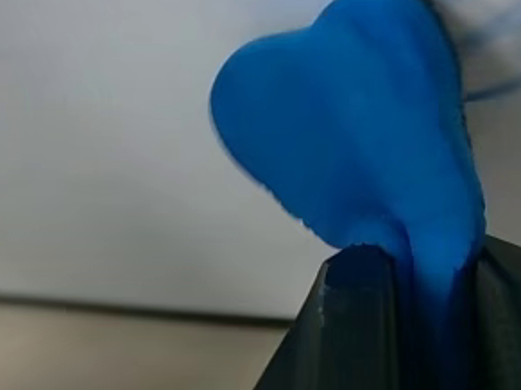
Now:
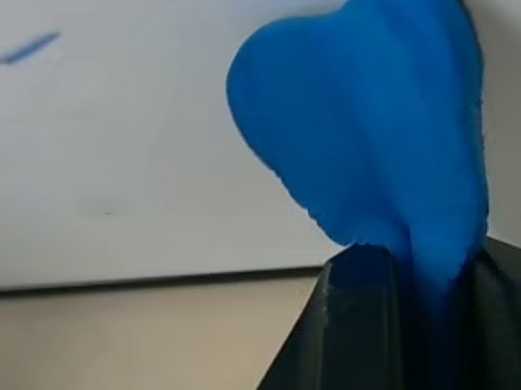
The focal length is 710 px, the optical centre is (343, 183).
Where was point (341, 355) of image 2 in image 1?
on the gripper
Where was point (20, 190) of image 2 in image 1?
hidden
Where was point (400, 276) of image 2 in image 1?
on the gripper
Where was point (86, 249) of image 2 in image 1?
hidden
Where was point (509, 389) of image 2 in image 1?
on the gripper
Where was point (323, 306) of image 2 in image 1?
on the gripper
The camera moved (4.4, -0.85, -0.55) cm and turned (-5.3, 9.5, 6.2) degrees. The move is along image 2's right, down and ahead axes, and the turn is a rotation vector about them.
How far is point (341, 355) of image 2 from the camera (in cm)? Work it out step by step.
In image 1: it moves with the camera, so can't triangulate
Estimated depth ~ 6.8 cm
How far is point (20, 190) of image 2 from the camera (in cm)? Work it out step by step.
In image 1: hidden, so can't triangulate
Estimated depth ~ 14.0 cm
